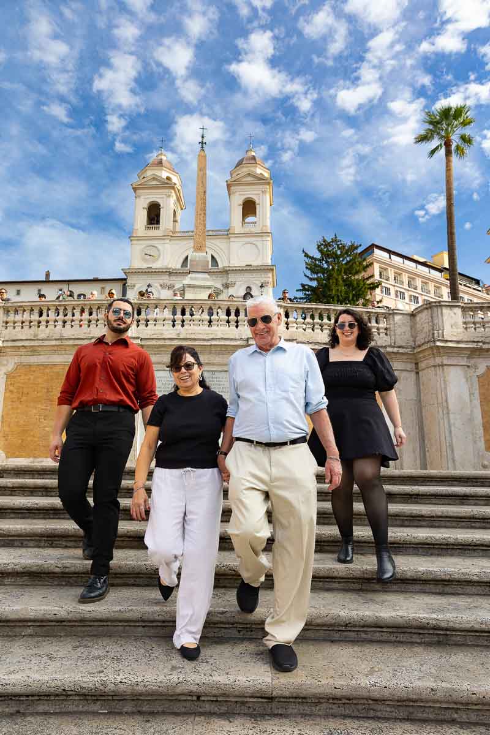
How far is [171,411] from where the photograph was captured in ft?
9.48

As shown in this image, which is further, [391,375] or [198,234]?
[198,234]

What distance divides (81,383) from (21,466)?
3544mm

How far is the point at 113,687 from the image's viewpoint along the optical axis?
7.37 feet

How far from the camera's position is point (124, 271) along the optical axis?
46.6 m

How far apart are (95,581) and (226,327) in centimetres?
770

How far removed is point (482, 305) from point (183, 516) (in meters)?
9.96

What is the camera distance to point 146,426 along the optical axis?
2955mm

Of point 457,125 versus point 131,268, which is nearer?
point 457,125

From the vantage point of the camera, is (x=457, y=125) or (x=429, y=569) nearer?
(x=429, y=569)

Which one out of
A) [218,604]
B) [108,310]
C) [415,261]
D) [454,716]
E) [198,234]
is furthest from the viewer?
[415,261]

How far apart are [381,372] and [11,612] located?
9.55 ft

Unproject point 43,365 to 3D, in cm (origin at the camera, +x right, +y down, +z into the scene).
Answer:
(-446, -5, 1046)

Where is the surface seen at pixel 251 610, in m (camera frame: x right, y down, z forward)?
(0.04, 1.44, 2.80)

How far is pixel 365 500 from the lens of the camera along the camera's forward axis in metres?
3.30

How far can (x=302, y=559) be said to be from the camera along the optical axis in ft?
8.06

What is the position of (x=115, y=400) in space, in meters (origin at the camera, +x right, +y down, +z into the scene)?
(-0.91, 0.23, 3.32)

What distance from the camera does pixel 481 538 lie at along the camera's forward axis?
12.5 ft

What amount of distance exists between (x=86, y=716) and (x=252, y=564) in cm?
103

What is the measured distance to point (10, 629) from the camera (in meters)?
2.81

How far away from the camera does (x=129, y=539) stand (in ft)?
12.8

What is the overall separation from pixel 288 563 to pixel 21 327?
9898 millimetres

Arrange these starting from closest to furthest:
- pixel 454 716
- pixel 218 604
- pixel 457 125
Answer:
pixel 454 716 → pixel 218 604 → pixel 457 125
